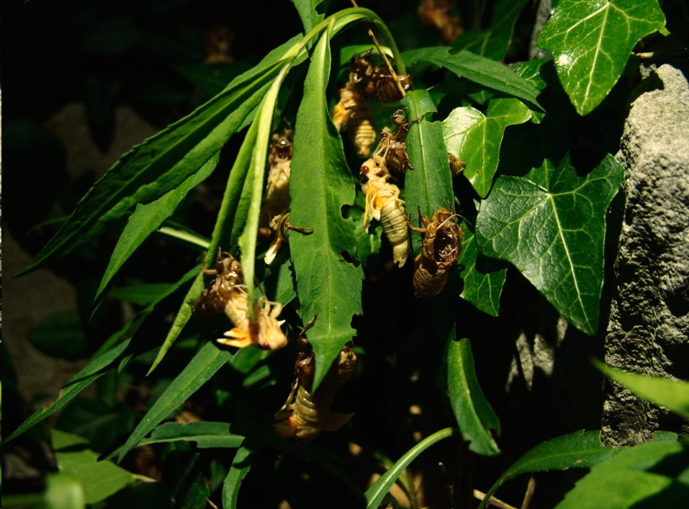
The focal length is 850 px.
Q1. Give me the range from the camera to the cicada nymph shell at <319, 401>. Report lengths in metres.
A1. 0.200m

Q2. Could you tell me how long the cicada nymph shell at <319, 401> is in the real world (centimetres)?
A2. 2.9cm

